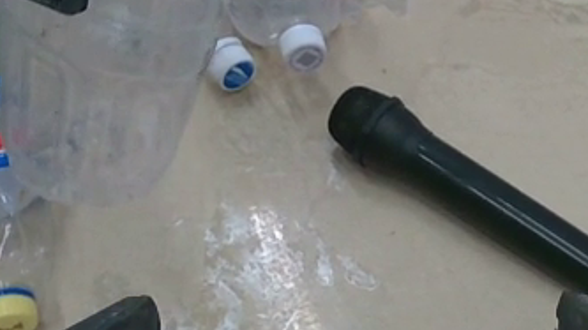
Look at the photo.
<question>Which of the black microphone @ [376, 129] or the white cap @ [302, 45] has the larger y coordinate if y increases downward in the image?</question>
<answer>the black microphone</answer>
<question>Compared with the white cap @ [302, 45], does the black microphone @ [376, 129] have more room between it and the photo's top edge?</question>
<answer>yes</answer>
